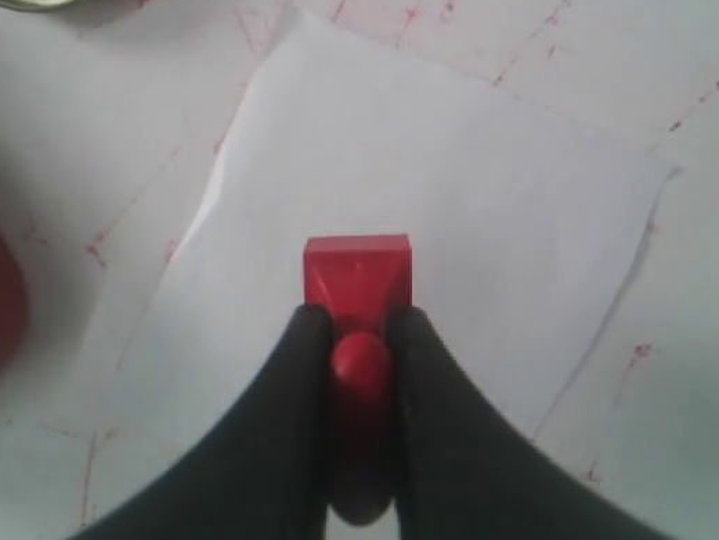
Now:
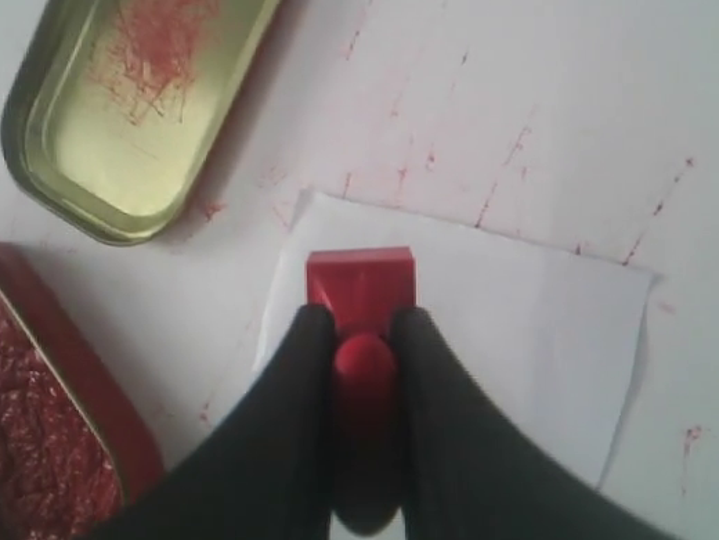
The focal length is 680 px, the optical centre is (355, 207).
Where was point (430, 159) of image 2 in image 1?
[448, 8]
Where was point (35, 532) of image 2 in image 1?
out of view
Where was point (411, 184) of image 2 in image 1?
[418, 31]
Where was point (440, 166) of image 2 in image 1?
[458, 18]
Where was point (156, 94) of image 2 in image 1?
out of view
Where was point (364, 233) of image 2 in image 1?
[348, 75]
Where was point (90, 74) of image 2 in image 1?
out of view
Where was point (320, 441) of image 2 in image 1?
on the gripper
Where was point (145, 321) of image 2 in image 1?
[26, 118]
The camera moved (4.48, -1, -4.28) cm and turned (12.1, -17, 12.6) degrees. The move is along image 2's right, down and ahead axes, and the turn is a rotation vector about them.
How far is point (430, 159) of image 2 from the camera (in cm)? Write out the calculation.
Same point in image 1: (448, 8)
Lens distortion: small
With the camera's turn undone = (448, 8) rotated by (-12.1, 17, -12.6) degrees = (625, 109)
Shift in x = 625 − 430 = 195 px
Pixels from centre = 625 − 355 = 270 px
Depth = (focal length × move right − pixels from centre × move ahead) ÷ shift = (680 × 4.48 − 270 × (-4.28)) ÷ 195 = (3046.4 − (-1155.6)) ÷ 195 = 4202 ÷ 195 = 21.5 cm
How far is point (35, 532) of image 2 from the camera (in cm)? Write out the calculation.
Same point in image 1: out of view, so can't triangulate
Depth ≈ 24.2 cm
